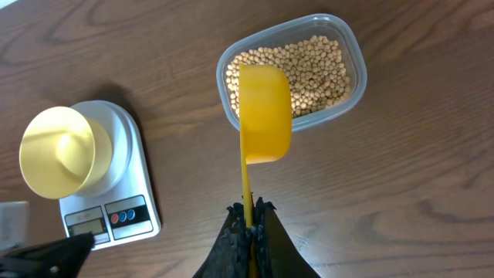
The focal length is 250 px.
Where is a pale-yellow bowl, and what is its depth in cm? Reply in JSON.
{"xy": [65, 144], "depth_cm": 36.0}
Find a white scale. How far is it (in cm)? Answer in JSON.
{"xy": [110, 211], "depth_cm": 36.5}
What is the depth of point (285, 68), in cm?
29.7
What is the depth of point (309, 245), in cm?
32.3
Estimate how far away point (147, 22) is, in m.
0.41
